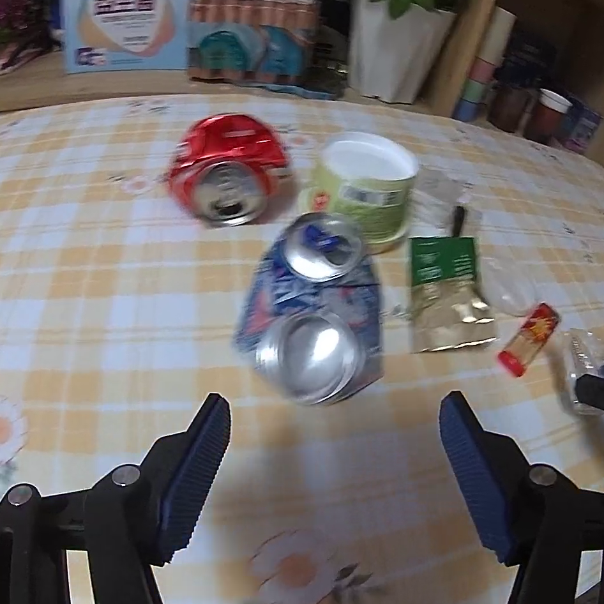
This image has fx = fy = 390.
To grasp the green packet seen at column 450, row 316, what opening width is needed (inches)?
1.9 in
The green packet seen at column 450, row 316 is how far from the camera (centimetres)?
24.6 cm
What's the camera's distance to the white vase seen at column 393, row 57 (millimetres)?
543 mm
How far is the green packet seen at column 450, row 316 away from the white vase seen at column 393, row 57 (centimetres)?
49.5 cm
